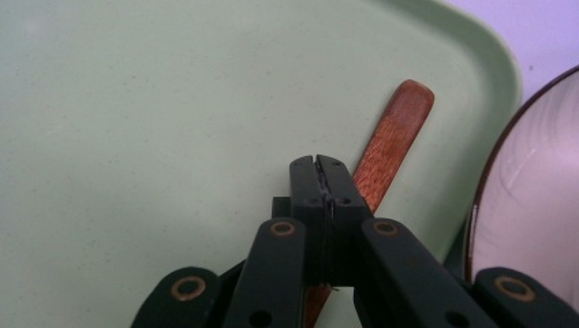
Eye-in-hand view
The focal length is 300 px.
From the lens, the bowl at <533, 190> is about 0.109m away.
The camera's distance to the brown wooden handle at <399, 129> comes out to 0.120m.
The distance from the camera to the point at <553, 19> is 0.143m.
